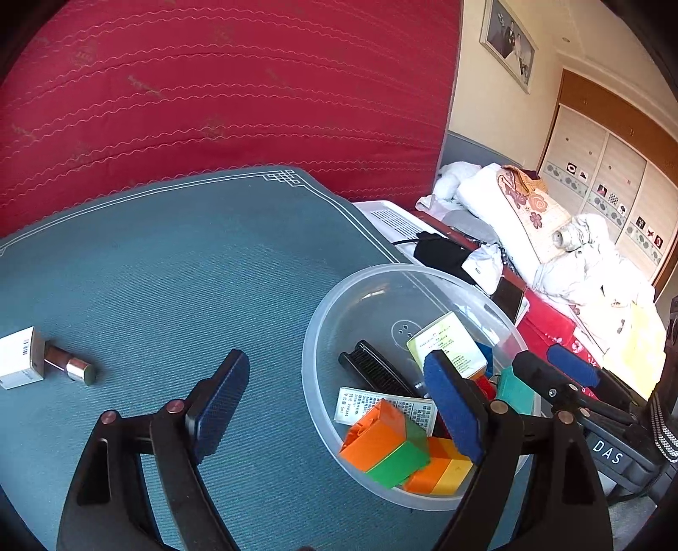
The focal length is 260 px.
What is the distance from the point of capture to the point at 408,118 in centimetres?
75.2

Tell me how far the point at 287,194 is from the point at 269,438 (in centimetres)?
37.2

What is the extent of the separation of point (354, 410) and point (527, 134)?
3.183m

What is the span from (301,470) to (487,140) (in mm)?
2154

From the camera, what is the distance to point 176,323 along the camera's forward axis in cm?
19.8

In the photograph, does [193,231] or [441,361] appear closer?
[441,361]

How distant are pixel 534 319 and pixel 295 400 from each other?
3.635 feet

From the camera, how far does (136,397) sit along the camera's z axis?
5.48 inches

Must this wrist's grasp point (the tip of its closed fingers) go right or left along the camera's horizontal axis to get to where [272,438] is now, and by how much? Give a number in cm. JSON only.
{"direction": "left", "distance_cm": 4.2}

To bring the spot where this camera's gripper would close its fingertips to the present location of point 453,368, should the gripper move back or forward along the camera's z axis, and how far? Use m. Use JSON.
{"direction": "back", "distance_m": 0.038}

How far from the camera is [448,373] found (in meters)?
0.090

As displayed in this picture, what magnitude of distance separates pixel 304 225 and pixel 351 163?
0.475 m

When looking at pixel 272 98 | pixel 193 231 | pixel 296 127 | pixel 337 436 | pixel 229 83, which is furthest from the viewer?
pixel 296 127

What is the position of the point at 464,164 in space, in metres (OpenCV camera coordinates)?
(0.678, -0.617, 1.124)

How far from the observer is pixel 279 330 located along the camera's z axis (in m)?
0.219

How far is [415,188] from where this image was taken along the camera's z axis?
3.262 ft

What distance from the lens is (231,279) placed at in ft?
0.824

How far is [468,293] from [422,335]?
11.0cm

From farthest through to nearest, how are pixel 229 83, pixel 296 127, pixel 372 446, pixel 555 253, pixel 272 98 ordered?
pixel 555 253 → pixel 296 127 → pixel 272 98 → pixel 229 83 → pixel 372 446

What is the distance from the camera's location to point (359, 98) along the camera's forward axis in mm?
606

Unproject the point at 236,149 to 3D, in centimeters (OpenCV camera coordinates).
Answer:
(-22.2, -30.3, 50.6)

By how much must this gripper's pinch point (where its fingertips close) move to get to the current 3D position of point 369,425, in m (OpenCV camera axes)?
(0.019, 0.041, -0.008)

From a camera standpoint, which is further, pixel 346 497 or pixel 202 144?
pixel 202 144

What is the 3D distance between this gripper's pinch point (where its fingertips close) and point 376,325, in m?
0.108

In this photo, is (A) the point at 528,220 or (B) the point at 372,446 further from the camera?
(A) the point at 528,220

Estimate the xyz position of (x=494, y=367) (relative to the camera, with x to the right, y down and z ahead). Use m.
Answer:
(0.169, 0.089, 0.226)

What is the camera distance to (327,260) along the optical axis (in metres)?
0.307
